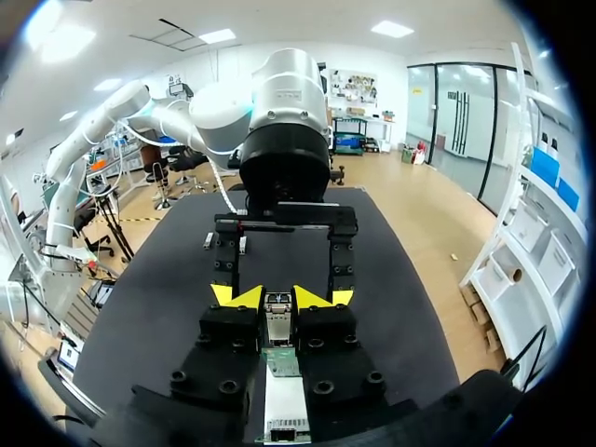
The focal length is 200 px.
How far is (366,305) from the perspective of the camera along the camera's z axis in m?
0.29

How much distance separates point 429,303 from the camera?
0.27 m

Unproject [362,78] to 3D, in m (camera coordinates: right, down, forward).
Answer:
(1.586, -2.881, 3.098)

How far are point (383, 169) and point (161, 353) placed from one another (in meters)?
3.38

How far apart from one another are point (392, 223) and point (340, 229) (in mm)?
1826

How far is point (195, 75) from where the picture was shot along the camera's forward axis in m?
2.88

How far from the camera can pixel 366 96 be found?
3.33m

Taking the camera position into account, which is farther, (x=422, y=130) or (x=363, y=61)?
(x=422, y=130)

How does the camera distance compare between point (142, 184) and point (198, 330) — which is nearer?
point (198, 330)

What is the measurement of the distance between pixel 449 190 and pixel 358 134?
2098mm

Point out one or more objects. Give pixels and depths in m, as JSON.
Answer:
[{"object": "module", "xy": [277, 310], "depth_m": 0.099}, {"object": "card", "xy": [277, 361], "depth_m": 0.139}]

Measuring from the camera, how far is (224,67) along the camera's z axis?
285.3 centimetres

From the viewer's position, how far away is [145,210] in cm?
217.6

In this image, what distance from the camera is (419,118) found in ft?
10.55

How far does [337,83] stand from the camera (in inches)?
125.09

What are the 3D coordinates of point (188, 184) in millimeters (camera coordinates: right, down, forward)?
(-1445, -486, 2641)

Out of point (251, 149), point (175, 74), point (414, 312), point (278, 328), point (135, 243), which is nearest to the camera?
point (278, 328)

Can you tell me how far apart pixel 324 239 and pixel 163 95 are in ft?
15.31
